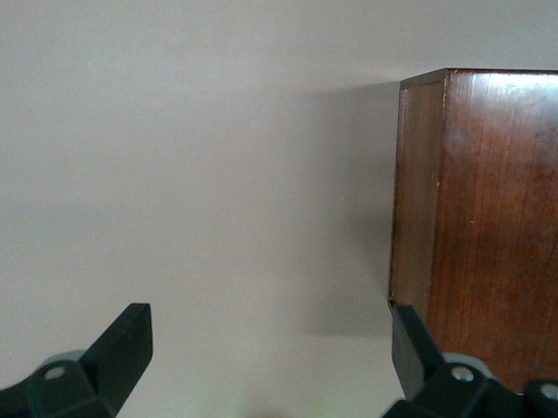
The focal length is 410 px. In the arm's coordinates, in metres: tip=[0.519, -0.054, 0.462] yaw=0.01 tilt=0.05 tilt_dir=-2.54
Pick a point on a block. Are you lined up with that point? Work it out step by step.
Block: at (511, 247)
Where the gripper would land: (304, 176)
Error right in the picture ≈ 0.218 m
Error up in the picture ≈ -0.049 m
Picture right, in the arm's axes = (cos(yaw), sin(yaw)) = (cos(0.01), sin(0.01)) = (1.000, 0.010)
Picture up, in the arm's axes = (-sin(yaw), cos(yaw)) = (-0.010, 1.000)
Move = error right * picture right + error up * picture up = 0.218 * (1.000, 0.010) + (-0.049) * (-0.010, 1.000) = (0.218, -0.047) m
New position = tip + move = (0.519, -0.054) + (0.218, -0.047) = (0.737, -0.101) m
Length of the move = sqrt(0.218^2 + (-0.047)^2) = 0.223 m
Lined up (within 0.02 m)? 0.223 >= 0.02, so no
